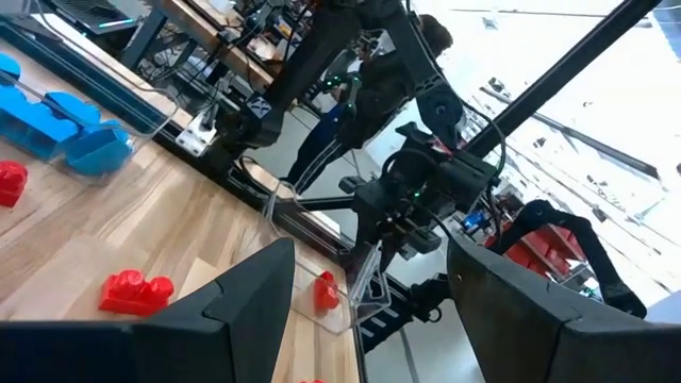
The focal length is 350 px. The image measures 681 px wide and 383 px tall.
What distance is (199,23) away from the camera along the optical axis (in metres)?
1.45

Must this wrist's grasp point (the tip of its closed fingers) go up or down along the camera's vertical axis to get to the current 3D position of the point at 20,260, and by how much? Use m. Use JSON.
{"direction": "down", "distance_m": 0.044}

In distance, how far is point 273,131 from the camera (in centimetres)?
63.1

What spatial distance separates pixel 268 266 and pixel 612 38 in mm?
758

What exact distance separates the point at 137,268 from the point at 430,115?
454 millimetres

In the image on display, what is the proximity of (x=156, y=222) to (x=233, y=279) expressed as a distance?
0.47 meters

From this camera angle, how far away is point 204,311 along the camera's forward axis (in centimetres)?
6.0

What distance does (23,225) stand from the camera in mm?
351

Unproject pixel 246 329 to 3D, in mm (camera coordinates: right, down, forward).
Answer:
(-18, 25, 65)

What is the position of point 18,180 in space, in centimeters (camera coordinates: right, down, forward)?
(-33.0, -1.4, 34.8)

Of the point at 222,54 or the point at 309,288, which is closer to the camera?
the point at 309,288

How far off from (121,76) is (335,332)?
634 millimetres

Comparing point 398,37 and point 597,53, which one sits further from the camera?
point 597,53

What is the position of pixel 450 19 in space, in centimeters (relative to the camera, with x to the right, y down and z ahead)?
(146.0, -236.5, 463.3)

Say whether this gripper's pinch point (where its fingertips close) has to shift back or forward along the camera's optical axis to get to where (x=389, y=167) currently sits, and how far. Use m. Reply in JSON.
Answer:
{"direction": "forward", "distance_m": 0.419}

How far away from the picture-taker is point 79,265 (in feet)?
1.19

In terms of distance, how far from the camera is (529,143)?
475.8 cm

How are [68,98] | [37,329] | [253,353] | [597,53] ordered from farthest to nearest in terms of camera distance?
[597,53] > [68,98] > [253,353] > [37,329]

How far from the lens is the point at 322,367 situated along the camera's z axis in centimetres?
51.4

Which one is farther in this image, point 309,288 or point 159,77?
point 159,77

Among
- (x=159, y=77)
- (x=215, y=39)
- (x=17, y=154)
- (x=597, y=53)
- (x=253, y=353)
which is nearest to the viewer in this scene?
(x=253, y=353)

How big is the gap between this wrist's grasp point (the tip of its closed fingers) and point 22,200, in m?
0.44

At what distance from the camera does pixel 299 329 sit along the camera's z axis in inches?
21.13

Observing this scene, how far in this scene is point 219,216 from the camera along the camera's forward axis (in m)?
0.60

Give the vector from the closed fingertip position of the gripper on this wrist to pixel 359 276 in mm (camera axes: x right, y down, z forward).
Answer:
(24, 152, 612)

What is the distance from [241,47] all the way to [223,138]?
1168mm

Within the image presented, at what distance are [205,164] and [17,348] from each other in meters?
0.66
